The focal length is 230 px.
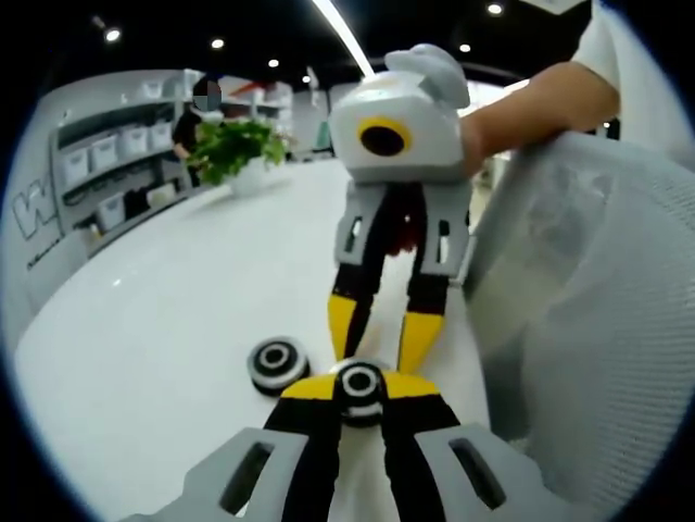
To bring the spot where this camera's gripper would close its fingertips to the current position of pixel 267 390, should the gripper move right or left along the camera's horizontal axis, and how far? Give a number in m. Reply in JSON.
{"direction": "left", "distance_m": 0.059}

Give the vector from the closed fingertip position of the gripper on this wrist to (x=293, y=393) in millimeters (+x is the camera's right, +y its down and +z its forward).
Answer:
(-31, -2, -25)

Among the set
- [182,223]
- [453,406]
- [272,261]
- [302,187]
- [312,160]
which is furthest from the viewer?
[312,160]

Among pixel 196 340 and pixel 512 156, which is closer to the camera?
pixel 196 340

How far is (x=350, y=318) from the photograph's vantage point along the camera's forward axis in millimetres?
141

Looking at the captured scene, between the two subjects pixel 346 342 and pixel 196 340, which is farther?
pixel 196 340

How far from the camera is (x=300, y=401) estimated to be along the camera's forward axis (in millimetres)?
85

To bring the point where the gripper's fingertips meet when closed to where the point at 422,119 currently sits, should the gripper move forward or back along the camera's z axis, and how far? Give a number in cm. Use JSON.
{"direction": "back", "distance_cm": 2.6}

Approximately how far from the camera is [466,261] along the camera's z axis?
0.124 metres

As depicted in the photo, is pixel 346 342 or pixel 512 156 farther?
pixel 512 156

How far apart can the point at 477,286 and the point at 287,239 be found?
0.906 ft

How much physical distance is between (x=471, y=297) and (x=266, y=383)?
8.72 inches

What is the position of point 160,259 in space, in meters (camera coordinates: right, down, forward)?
(-0.389, -0.018, 0.343)

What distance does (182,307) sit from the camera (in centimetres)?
21.4

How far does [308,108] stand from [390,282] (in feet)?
17.035

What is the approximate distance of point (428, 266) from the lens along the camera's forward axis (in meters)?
0.127

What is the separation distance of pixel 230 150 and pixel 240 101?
284.1cm

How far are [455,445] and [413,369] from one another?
7.0 cm

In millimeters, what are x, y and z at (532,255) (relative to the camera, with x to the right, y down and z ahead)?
(167, -12, 170)

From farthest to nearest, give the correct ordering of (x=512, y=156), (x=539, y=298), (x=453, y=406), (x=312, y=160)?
(x=312, y=160) > (x=512, y=156) > (x=539, y=298) > (x=453, y=406)

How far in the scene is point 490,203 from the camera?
23.1 centimetres

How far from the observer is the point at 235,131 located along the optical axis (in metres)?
0.584

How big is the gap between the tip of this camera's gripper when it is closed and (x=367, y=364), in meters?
0.017

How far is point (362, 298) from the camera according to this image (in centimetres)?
14.7

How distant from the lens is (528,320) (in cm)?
15.5

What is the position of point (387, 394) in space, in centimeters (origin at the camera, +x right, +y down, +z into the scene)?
(1.4, 5.3, 8.7)

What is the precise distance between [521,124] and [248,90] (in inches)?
149.77
